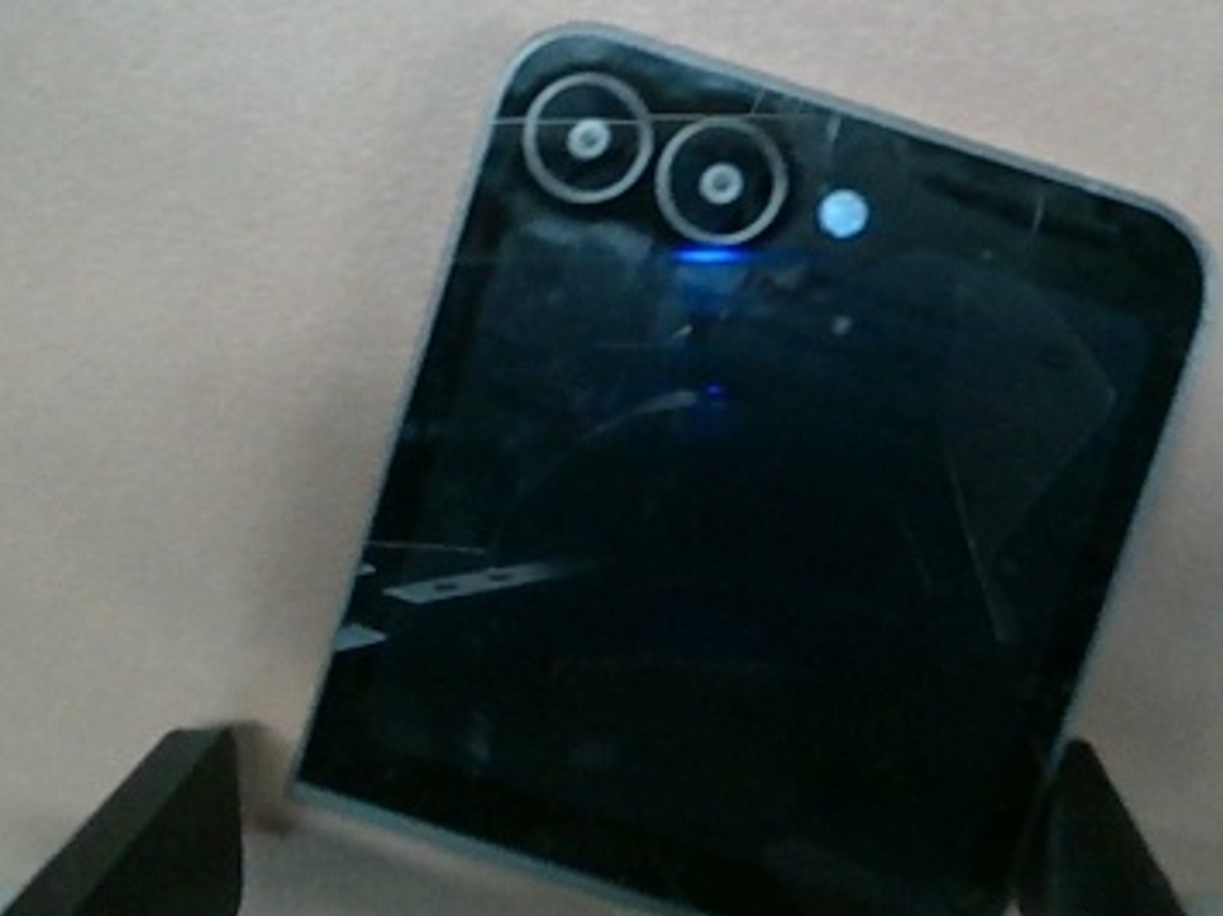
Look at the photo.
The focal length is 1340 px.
Looking at the picture, what's the actual width of the phone? Tell me briefly.
Somewhere near 7.4 cm.
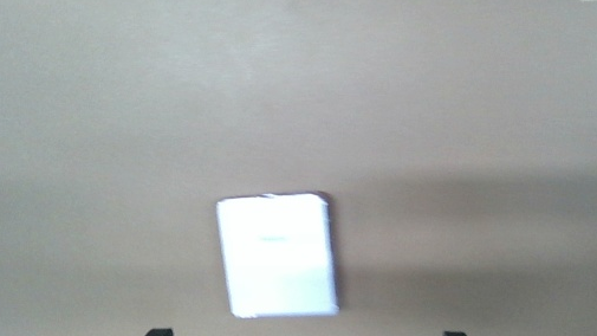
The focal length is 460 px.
Looking at the picture, what's the actual width of the pale phone? Tell me briefly.
Somewhere near 8.2 cm.
